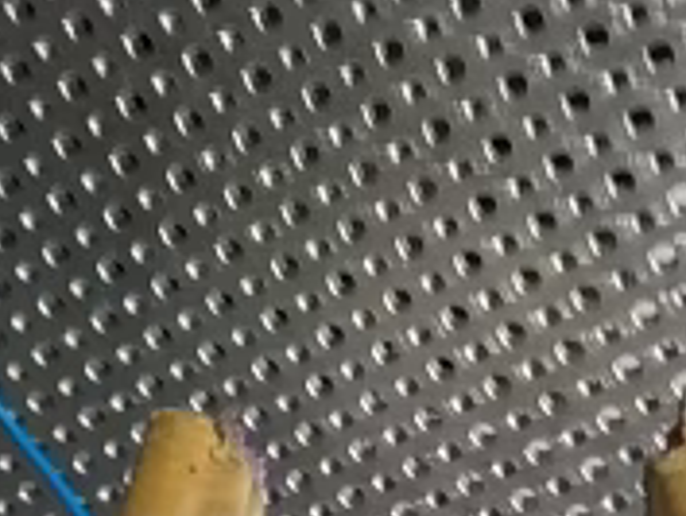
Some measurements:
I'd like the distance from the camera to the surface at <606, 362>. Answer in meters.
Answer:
~0.380 meters.
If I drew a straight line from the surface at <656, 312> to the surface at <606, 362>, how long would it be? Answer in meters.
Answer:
~0.024 meters.
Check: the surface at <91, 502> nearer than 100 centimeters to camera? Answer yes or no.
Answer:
Yes.
